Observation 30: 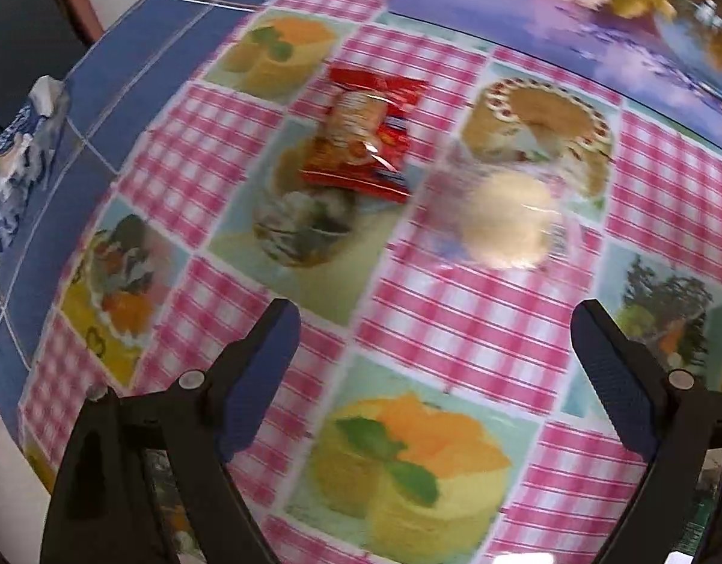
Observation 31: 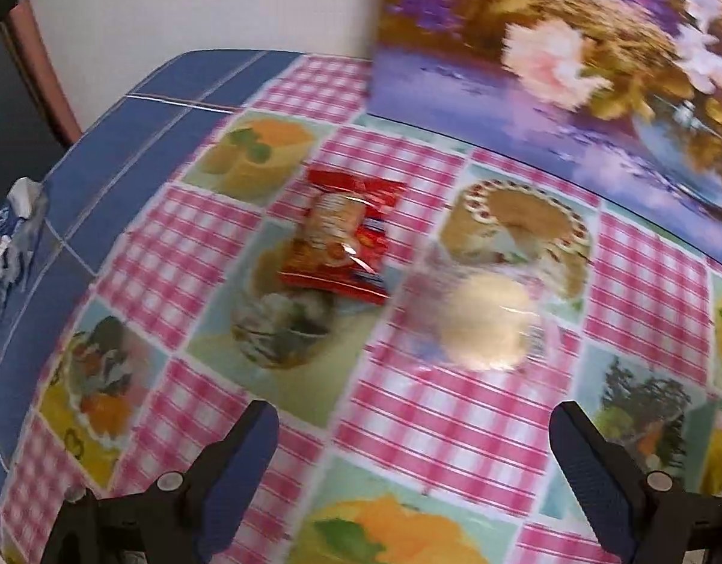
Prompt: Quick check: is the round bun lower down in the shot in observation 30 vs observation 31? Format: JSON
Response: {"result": "no"}

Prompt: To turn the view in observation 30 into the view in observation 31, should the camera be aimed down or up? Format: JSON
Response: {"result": "up"}

